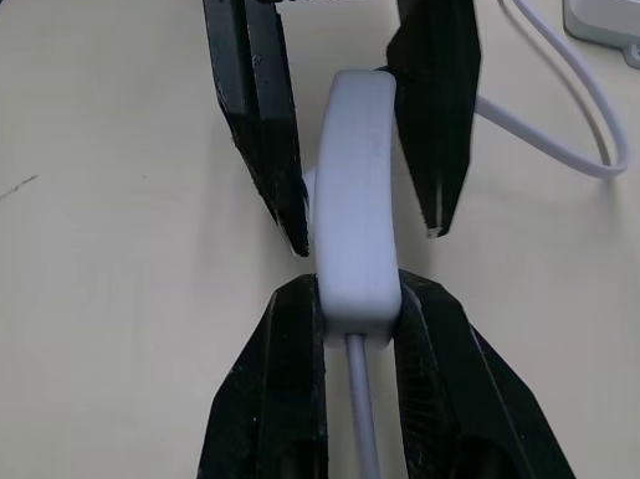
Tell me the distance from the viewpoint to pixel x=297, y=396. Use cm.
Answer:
6.4 cm
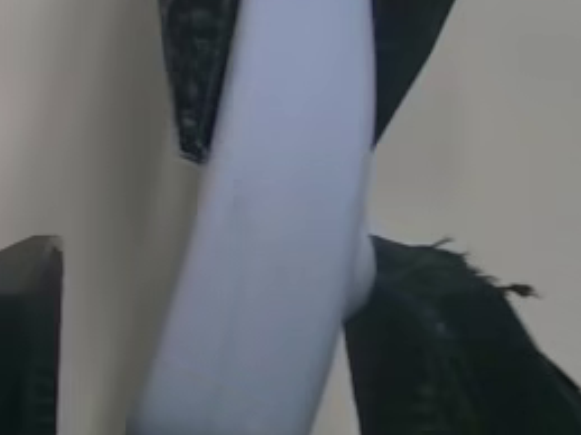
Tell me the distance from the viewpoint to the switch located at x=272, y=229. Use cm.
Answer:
7.5 cm
